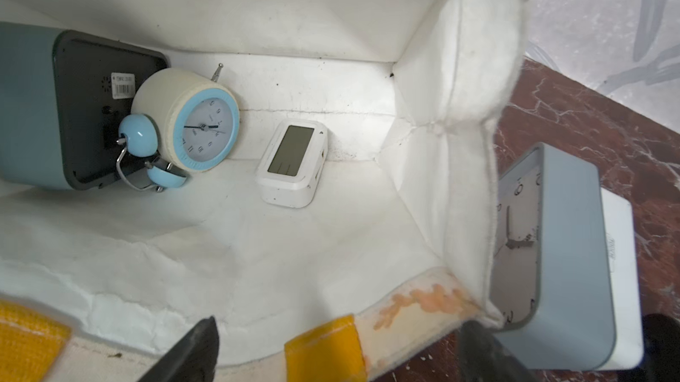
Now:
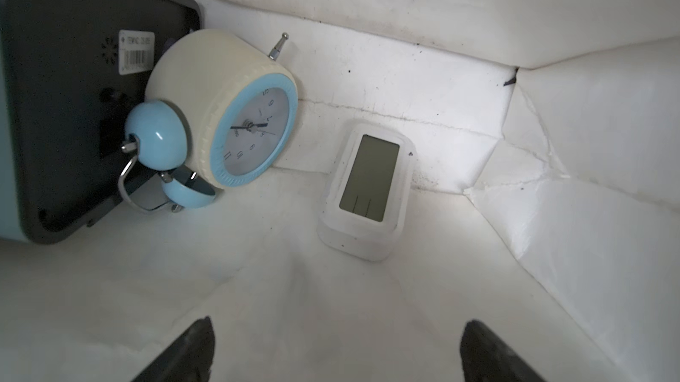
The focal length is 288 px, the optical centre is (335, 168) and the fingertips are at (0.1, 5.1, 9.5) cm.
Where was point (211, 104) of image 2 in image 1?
[169, 110]
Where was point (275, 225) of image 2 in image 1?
[229, 194]
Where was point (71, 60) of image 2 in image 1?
[87, 90]
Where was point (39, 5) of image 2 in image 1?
[70, 62]
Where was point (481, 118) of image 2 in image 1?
[380, 103]
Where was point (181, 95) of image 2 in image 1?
[152, 109]
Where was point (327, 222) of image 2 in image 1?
[258, 180]
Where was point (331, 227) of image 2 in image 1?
[261, 183]
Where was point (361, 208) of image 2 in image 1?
[283, 170]
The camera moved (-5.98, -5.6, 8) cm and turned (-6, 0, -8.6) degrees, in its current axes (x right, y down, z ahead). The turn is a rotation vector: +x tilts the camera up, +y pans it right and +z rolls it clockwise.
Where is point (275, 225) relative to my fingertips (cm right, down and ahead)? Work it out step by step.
Same point in image 1: (229, 194)
Lens distortion: small
With the camera's turn undone = (229, 194) rotated by (6, 0, 8.6) degrees = (229, 148)
Parallax in y = 148 − 225 = -77 px
Pixels from centre = 148 − 168 = -20 px
Depth = (focal length × move down − pixels from centre × move ahead) / parallax = (288 × (-5.6) − (-20) × 8) / (-77) = (-1612.8 − (-160)) / (-77) = -1452.8 / (-77) = 18.9 cm
Right of the camera ≈ -3.9 cm
Down from the camera ≈ 3.5 cm
Offset = (right, down, depth) − fingertips = (-3.9, 3.5, 18.9) − (0.1, 5.1, 9.5) = (-4.0, -1.6, 9.4) cm
Would the fingertips close on that exact spot? no
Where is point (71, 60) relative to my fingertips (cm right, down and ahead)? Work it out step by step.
Same point in image 1: (87, 90)
Lens distortion: small
With the camera's turn undone = (87, 90) rotated by (6, 0, 8.6) degrees = (94, 18)
Parallax in y = 18 − 60 = -42 px
Pixels from centre = 18 − 168 = -150 px
Depth = (focal length × move down − pixels from centre × move ahead) / parallax = (288 × (-5.6) − (-150) × 8) / (-42) = (-1612.8 − (-1200)) / (-42) = -412.8 / (-42) = 9.8 cm
Right of the camera ≈ -9.0 cm
Down from the camera ≈ -3.4 cm
Offset = (right, down, depth) − fingertips = (-9.0, -3.4, 9.8) − (0.1, 5.1, 9.5) = (-9.1, -8.5, 0.3) cm
Would the fingertips close on that exact spot? no
